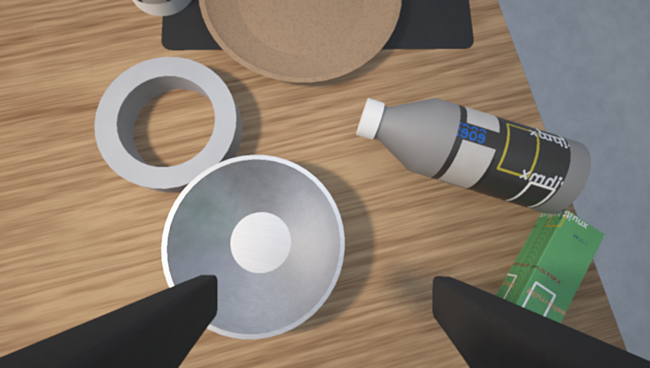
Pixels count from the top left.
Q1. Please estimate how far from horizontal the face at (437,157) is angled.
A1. approx. 46°

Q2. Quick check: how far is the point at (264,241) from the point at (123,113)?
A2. approx. 154 millimetres

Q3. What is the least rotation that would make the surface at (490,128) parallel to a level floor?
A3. approx. 16°

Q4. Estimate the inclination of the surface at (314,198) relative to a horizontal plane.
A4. approx. 42°

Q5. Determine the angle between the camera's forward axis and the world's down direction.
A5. approx. 10°

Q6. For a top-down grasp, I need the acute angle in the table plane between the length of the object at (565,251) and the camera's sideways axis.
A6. approx. 56°

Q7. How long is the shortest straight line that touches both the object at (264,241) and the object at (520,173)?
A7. approx. 48 millimetres

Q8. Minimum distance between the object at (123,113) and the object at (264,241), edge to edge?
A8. approx. 7 millimetres

